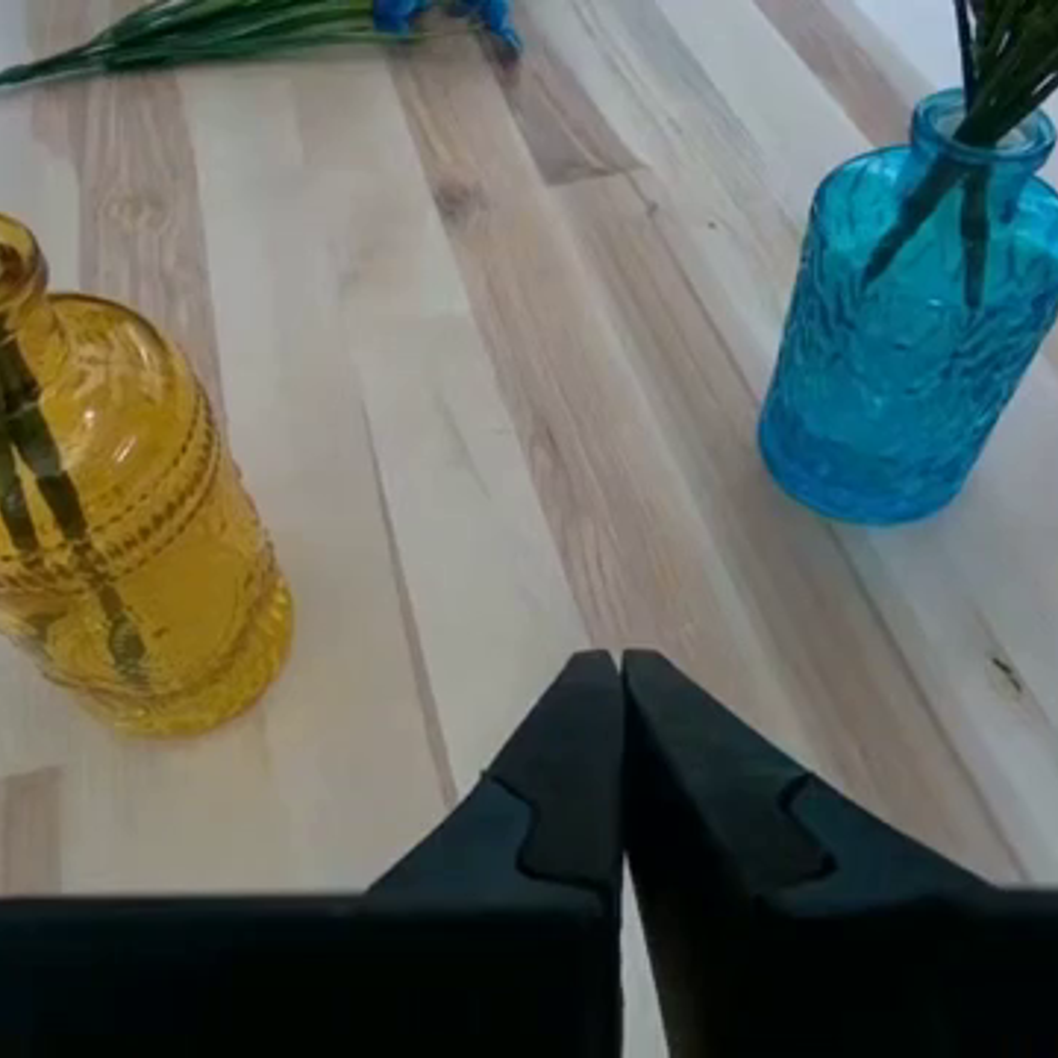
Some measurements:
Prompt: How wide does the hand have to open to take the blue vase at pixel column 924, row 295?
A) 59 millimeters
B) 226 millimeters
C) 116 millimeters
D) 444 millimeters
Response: A

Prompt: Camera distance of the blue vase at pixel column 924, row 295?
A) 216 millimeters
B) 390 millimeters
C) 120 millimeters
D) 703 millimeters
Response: A

